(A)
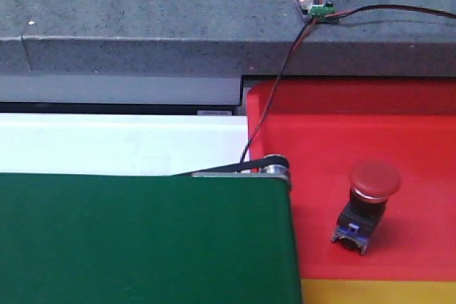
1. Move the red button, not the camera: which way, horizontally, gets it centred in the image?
Left
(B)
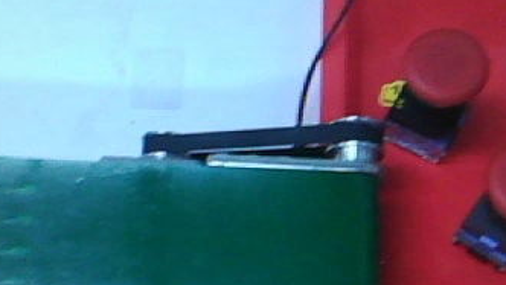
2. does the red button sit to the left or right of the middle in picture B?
Right
